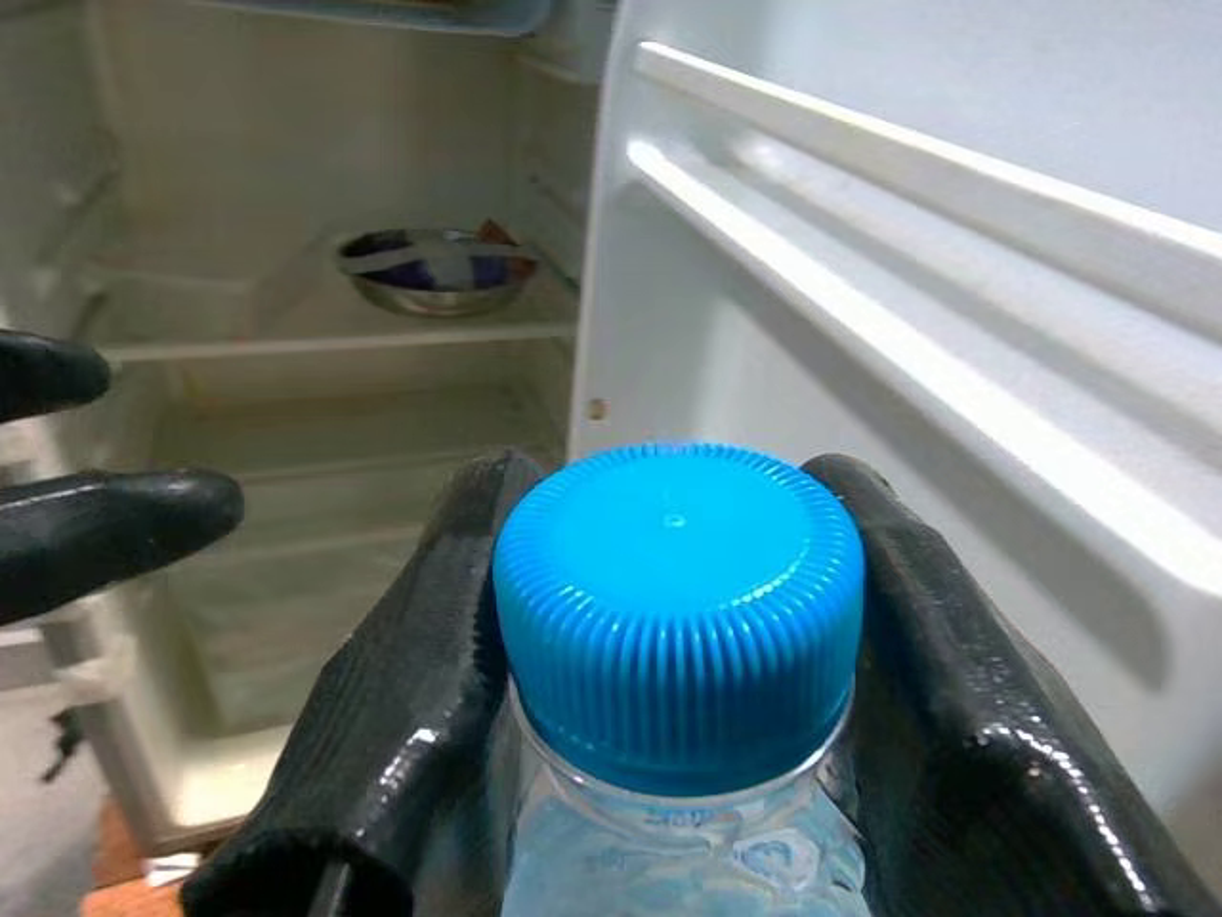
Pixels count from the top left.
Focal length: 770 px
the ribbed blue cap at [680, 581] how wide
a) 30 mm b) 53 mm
a
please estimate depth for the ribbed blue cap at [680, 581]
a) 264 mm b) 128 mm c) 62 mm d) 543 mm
c
